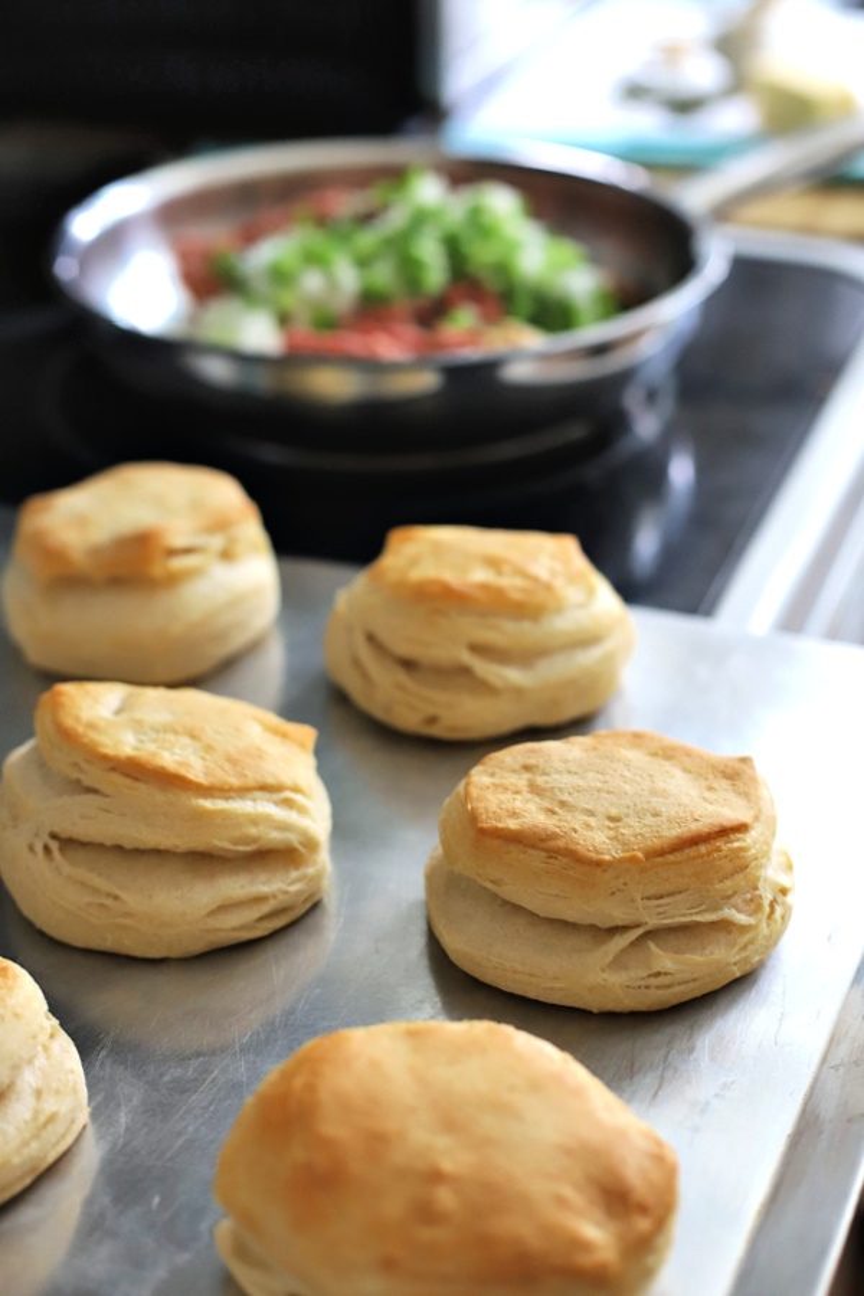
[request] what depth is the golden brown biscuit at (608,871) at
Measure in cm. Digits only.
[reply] 41.8
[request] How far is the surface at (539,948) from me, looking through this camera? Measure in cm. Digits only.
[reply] 42.7
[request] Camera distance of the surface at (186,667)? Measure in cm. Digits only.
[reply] 52.5
